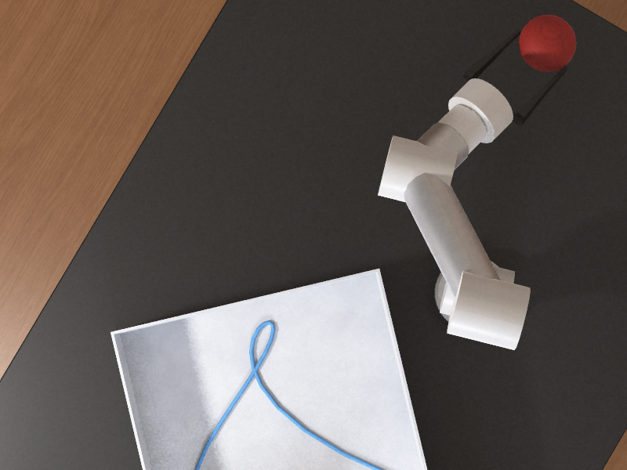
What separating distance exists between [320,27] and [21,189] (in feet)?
3.535

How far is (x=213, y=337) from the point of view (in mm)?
3880

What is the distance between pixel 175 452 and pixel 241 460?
99mm

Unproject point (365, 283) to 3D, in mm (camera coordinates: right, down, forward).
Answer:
(78, 72, 3883)

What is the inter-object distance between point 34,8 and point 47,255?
0.459 metres

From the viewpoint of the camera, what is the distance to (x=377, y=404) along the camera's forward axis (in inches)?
152.63

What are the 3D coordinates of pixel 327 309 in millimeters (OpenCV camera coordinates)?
(22, 112, 3882)

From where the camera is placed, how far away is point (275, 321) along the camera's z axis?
388.1 centimetres

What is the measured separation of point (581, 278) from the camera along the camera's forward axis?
12.750ft

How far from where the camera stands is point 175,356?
12.727 feet

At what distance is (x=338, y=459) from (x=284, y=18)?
665mm

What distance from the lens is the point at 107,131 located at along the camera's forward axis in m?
4.801

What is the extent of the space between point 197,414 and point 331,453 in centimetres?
20.8

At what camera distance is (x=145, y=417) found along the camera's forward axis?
12.717ft

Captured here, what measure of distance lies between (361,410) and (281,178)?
1.205 ft

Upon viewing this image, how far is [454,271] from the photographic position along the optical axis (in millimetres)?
3407

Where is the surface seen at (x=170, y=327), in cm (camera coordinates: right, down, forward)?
(-21.3, 13.7, 388.1)

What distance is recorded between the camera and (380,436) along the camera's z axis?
3.875 m
